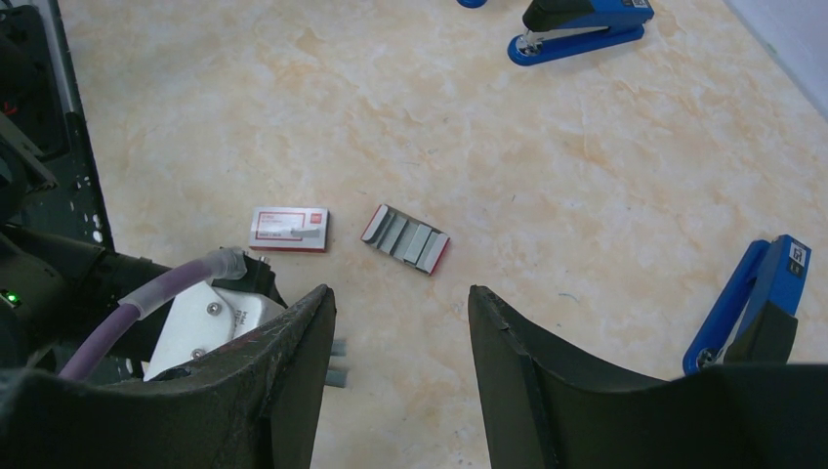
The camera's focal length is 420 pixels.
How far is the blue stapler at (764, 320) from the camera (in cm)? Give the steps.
True span ≈ 6.7 cm
Edge pixels: (721, 294), (794, 338)
Span in pixels = √((794 − 721)² + (338 − 294)²) = 85 px
Distance = focal length × true span / span in pixels = 420 × 6.7 / 85 = 33.1 cm
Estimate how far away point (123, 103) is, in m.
0.435
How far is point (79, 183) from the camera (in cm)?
40.4
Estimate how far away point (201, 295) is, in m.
0.184
